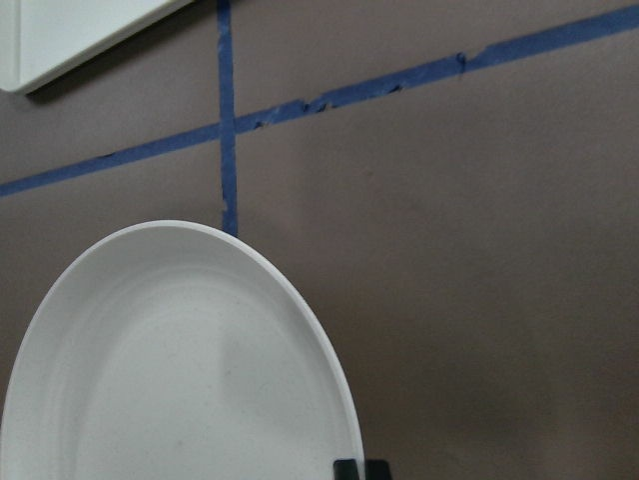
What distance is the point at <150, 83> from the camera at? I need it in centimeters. 28.9
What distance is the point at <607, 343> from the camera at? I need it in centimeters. 16.7
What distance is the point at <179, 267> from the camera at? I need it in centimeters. 22.3
